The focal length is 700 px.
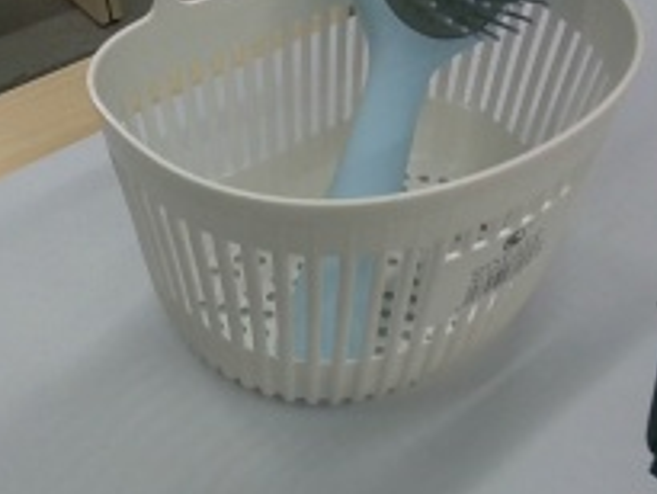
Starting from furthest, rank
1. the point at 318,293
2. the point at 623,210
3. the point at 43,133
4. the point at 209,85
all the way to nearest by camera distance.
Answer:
1. the point at 43,133
2. the point at 623,210
3. the point at 209,85
4. the point at 318,293

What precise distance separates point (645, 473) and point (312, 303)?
0.13 metres

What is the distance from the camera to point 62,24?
70.06 inches

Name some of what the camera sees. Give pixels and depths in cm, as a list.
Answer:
- white slatted basket (379,287): 18.0 cm
- light blue hairbrush (411,14): 21.7 cm

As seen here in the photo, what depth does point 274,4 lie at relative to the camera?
0.24 metres

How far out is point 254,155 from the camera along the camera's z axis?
0.27 m

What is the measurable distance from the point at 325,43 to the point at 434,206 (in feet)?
0.41

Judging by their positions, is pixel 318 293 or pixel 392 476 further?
pixel 392 476

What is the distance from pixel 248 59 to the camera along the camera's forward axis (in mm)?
246

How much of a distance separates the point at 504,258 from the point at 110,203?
18.0 cm

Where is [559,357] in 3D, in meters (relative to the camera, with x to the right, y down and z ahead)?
(0.081, 0.040, 0.256)

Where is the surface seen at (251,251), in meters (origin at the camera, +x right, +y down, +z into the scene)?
(-0.020, 0.001, 0.175)

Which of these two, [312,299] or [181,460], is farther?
[181,460]

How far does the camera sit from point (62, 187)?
30.9 centimetres

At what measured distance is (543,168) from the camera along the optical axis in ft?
0.58

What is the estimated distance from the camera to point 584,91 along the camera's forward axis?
24.0cm

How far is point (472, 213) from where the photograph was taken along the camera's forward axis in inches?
6.76

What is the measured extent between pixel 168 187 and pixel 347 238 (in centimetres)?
4.7
